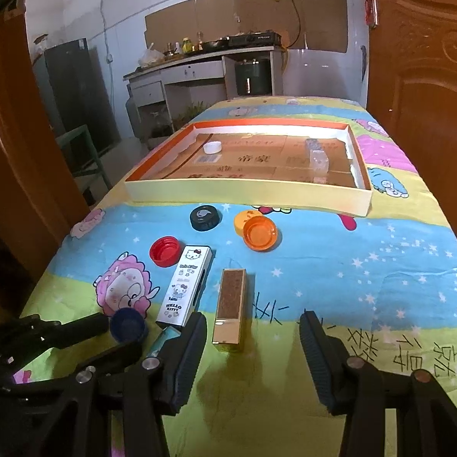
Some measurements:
- If someone blew on the cartoon-print cloth at (388, 280) from the side facing away from the middle of the photo, which way would it drift in the image, left or right?
- left
- Suppose the picture is rotated 270 degrees counterclockwise. Is the cartoon-print cloth at (388, 280) then in the bottom or top half?
- bottom
